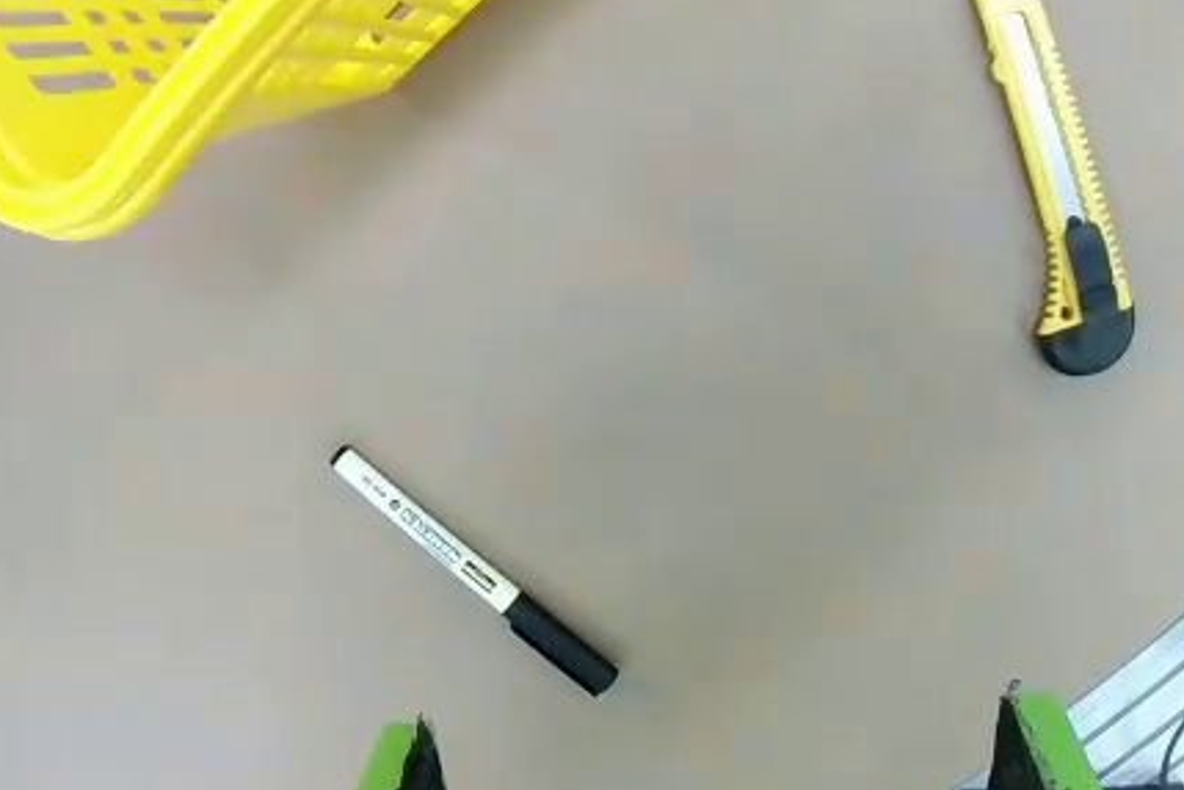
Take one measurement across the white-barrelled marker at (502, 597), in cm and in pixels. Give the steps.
Physical size ≈ 13.7 cm
Edge pixels: (335, 459), (609, 686)
Apparent size = √((609 - 335)² + (686 - 459)²) = 356 px
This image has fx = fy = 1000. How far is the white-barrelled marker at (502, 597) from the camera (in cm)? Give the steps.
Depth = focal length · physical size / apparent size = 1000 · 13.7 / 356 = 38.5 cm
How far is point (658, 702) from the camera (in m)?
0.39
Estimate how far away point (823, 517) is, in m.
0.37
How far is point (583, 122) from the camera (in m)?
0.34
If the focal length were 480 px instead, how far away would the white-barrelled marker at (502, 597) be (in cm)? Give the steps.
Depth = focal length · physical size / apparent size = 480 · 13.7 / 356 = 18.5 cm
